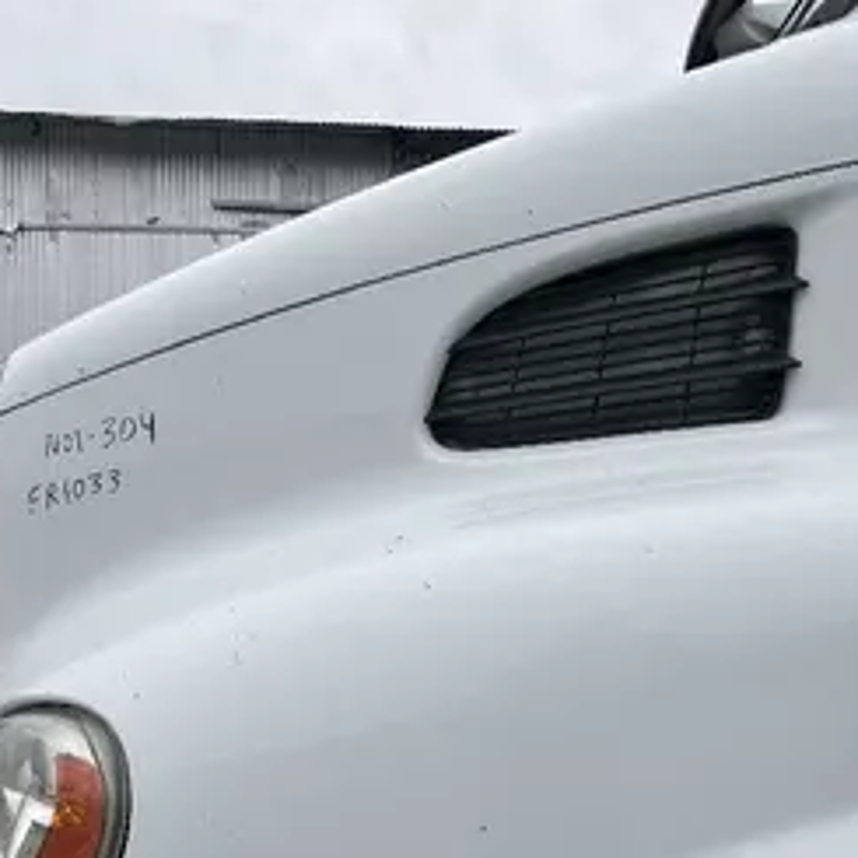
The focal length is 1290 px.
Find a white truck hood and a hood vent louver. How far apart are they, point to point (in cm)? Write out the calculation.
White truck hood: at (597, 176), depth ≈ 182.5 cm
Hood vent louver: at (628, 348), depth ≈ 184.6 cm
Difference across the image ≈ 24.3 cm
Depth difference = 184.6 − 182.5 = 2.1 cm
Distance = √(difference across the image² + depth difference²) = √(24.3² + 2.1²) = 24.4 cm
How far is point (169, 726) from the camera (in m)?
1.664
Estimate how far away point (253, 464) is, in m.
1.890
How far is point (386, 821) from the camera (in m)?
1.600
